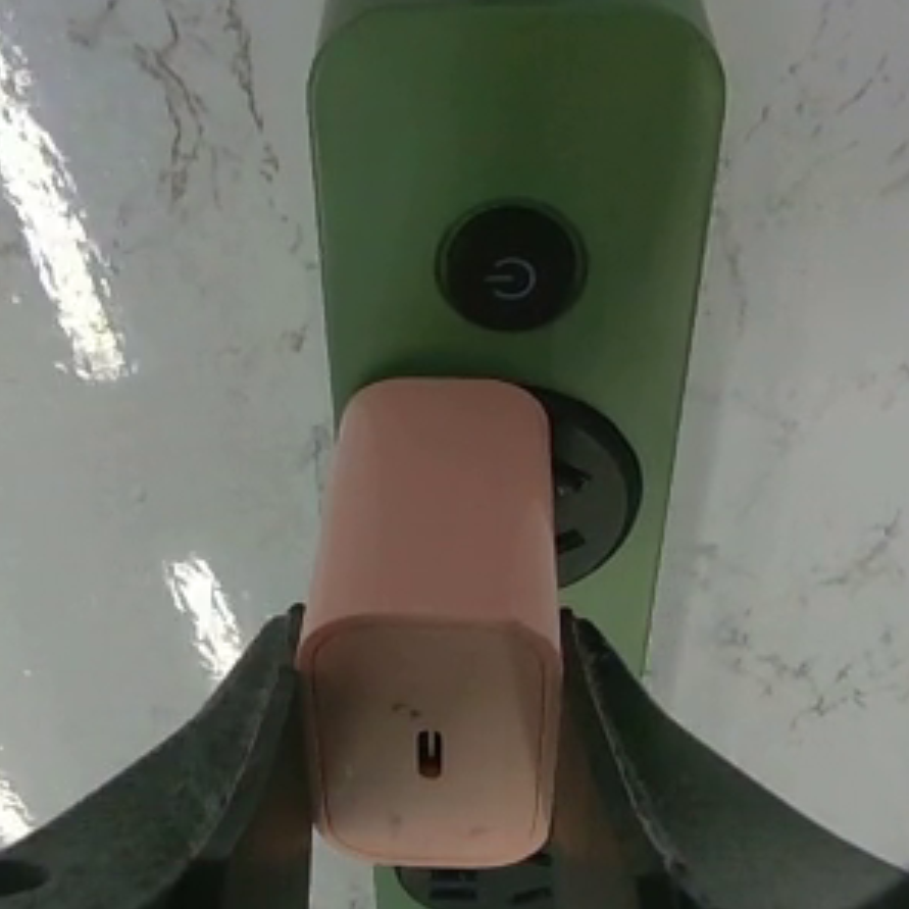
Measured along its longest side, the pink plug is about 5.7 centimetres.
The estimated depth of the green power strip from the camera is 12.6 centimetres.
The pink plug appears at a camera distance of 12.0 centimetres.
